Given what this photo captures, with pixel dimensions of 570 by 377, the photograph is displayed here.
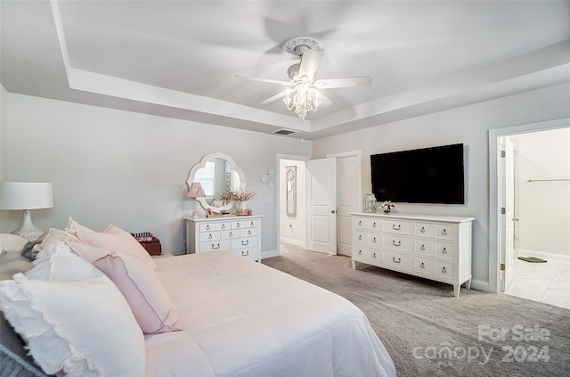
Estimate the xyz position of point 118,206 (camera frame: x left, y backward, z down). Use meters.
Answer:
(2.29, -3.63, 0.25)

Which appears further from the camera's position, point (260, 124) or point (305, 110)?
point (260, 124)

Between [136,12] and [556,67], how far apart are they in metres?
3.71

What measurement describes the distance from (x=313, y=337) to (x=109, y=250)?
1293 mm

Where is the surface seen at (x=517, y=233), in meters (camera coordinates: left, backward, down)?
(-4.43, -5.03, 0.85)

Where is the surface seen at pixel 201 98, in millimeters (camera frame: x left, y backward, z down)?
(1184, -3746, -1279)

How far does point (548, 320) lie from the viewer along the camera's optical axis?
101 inches

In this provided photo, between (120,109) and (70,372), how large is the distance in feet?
12.0

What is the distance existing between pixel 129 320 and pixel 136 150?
3.36 meters

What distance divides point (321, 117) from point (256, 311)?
4.05 m

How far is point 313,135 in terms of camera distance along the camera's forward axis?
5.28 meters

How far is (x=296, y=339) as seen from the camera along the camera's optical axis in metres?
1.18

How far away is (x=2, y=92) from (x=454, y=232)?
5315 millimetres

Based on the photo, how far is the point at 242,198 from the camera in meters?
4.63

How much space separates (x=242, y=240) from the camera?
14.1 feet

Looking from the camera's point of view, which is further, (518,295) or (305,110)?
(518,295)

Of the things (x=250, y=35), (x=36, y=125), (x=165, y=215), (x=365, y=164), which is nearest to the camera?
(x=250, y=35)

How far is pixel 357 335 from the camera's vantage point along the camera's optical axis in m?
1.40

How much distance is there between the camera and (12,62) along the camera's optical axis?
7.60ft

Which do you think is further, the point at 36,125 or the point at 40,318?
the point at 36,125

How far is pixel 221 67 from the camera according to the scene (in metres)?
2.87

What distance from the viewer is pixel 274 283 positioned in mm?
1735

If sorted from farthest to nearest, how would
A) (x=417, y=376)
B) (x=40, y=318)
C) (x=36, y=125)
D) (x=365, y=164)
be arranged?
(x=365, y=164)
(x=36, y=125)
(x=417, y=376)
(x=40, y=318)
